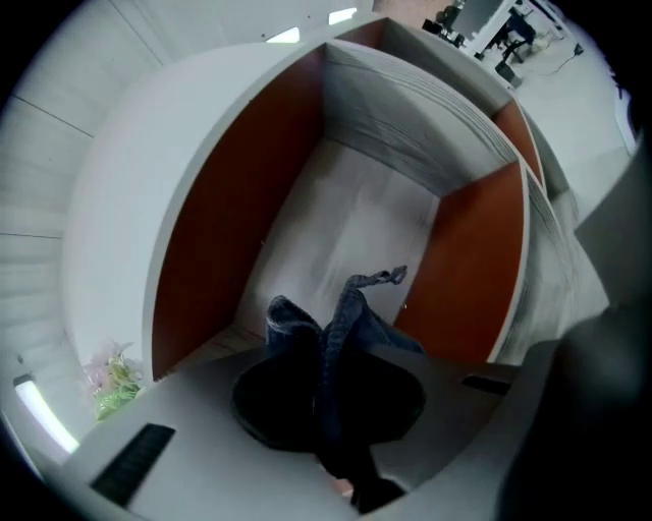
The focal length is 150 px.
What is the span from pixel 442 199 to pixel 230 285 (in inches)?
12.00

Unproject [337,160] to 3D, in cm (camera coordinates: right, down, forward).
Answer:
(2.0, -13.9, 18.7)

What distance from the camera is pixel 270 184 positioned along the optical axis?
135 millimetres

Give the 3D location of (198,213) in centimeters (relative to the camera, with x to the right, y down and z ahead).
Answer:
(-7.0, -2.7, 7.0)

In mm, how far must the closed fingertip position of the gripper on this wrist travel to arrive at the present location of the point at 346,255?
99

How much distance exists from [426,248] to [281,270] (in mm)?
196

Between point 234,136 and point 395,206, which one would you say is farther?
point 395,206

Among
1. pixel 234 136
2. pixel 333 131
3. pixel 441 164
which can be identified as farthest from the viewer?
pixel 333 131

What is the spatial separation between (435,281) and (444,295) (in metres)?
0.02

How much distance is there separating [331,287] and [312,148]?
0.611 ft

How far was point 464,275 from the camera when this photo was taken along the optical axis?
117 millimetres

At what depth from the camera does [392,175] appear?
19.0cm

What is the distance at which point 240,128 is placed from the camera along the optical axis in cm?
6.5

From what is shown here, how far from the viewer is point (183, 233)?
6.5 centimetres

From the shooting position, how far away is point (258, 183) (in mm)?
116

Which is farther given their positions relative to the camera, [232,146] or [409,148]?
[409,148]

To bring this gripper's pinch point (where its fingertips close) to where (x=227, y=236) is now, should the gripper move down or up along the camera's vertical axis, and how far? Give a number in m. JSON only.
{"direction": "up", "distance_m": 0.073}

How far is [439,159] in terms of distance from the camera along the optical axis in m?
0.13

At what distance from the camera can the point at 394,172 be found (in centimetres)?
19.0

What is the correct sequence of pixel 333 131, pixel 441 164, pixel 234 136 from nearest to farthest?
1. pixel 234 136
2. pixel 441 164
3. pixel 333 131

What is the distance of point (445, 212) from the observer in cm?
17.4

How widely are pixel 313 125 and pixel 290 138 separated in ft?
0.16

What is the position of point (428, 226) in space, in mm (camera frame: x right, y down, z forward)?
(151, -50, 191)

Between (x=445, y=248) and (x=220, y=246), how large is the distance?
9.09 inches

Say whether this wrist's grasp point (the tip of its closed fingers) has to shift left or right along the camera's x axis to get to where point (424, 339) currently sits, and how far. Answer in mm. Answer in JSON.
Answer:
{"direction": "right", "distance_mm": 97}

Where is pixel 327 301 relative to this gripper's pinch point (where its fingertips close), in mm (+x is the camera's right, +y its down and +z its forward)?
(-2, -3, 73)
